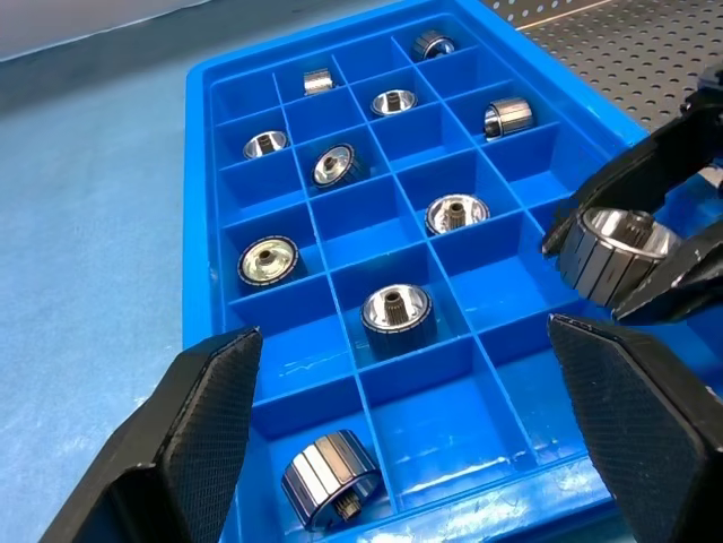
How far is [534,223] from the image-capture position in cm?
21.4

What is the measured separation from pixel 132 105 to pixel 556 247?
0.432m

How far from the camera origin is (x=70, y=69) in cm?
51.1

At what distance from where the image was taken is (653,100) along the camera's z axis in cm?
30.5

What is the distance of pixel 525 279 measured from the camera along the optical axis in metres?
0.232

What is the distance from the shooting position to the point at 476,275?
0.783 ft

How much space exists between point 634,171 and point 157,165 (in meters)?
0.340

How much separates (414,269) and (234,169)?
0.136 m

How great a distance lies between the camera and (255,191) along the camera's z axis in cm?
29.7

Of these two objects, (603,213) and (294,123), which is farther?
(294,123)

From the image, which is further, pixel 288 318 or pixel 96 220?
pixel 96 220

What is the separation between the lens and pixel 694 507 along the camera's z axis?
0.202 ft

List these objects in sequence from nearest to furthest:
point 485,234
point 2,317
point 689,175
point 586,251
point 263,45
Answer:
point 586,251
point 689,175
point 485,234
point 2,317
point 263,45

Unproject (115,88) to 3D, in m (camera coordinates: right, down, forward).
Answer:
(-0.261, -0.195, 0.465)

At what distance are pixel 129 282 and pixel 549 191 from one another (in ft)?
0.888

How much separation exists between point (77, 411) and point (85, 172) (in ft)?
0.752

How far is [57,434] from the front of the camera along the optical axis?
0.230 metres

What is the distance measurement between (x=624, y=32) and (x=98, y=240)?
17.75 inches

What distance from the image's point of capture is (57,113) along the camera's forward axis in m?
0.450

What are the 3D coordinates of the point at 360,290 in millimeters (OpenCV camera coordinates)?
(-1, 8, 229)

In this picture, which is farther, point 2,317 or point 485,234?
point 2,317

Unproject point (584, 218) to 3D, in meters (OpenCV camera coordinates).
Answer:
(0.077, -0.019, 0.155)

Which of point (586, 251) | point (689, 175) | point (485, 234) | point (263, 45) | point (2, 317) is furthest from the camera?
point (263, 45)
